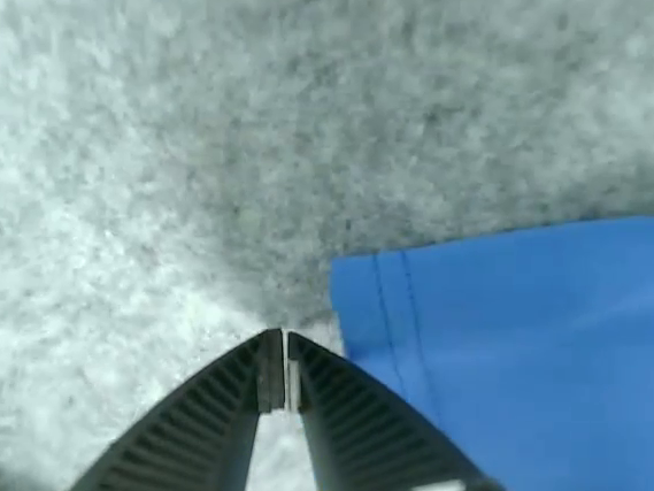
Prompt: Estimate depth: the point at (x=554, y=484). No need to be exact. Tell me briefly.
Response: The point at (x=554, y=484) is at a depth of 147mm.

Prompt: Depth to the point at (x=526, y=389), please. No need to be exact. Tell me briefly.
Response: In camera coordinates, the point at (x=526, y=389) has a depth of 132mm.

Prompt: i need the depth for the point at (x=92, y=199)
No need to be exact. Tell me briefly.
Response: The camera is separated from the point at (x=92, y=199) by 114mm.

Prompt: What distance is the point at (x=532, y=282) from the camera at? No need to be exact. Tell me briefly.
Response: The range from the camera to the point at (x=532, y=282) is 120mm.

Prompt: how far away is the point at (x=395, y=213) from the camera in this shot
No need to be exact. Tell me briefly.
Response: Looking through the camera, the point at (x=395, y=213) is about 119mm away.

Prompt: What distance is there between the point at (x=526, y=389) and the point at (x=348, y=86)? No need to be exact. Tell me briefly.
Response: Measured in 3D, the distance from the point at (x=526, y=389) to the point at (x=348, y=86) is 86mm.

Prompt: What's the spatial distance between the point at (x=554, y=484) and the point at (x=532, y=282)? No need to be exact. Tell me briefly.
Response: The point at (x=532, y=282) lies at a distance from the point at (x=554, y=484) of about 67mm.

Prompt: Please report the distance between the lens and the point at (x=348, y=86). No need to be exact. Tell me briefly.
Response: The distance between the lens and the point at (x=348, y=86) is 107mm.

